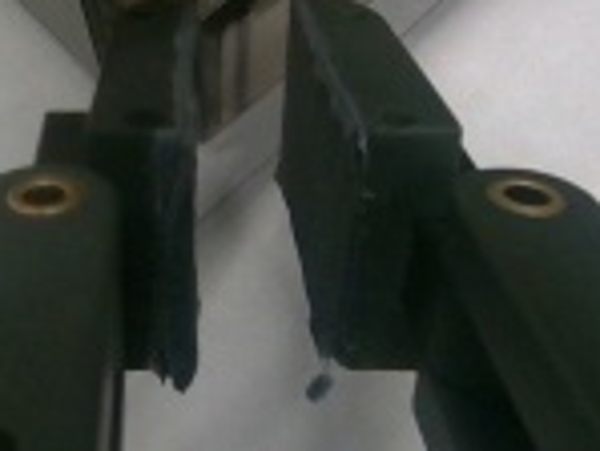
Between the point at column 320, row 364 and the point at column 324, row 336, the more distant from the lens is the point at column 320, row 364.
The point at column 267, row 336 and the point at column 126, row 175 are 4.3 cm apart.
A straight line from the point at column 376, row 46 to the point at column 187, row 14 would be 2.1 cm long.
